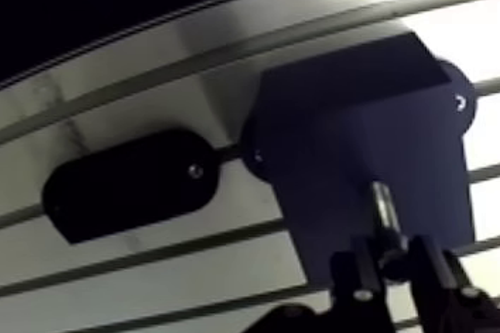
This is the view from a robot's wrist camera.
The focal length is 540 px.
Tell me the distance from the viewpoint to the dark blue block at (336, 117).
Answer:
7.5 inches
What would you say the width of the black oval holder at (125, 185) is?
Answer:
1.7 inches
How far from the camera would you say the black oval holder at (125, 185) is?
Answer:
10.7 inches
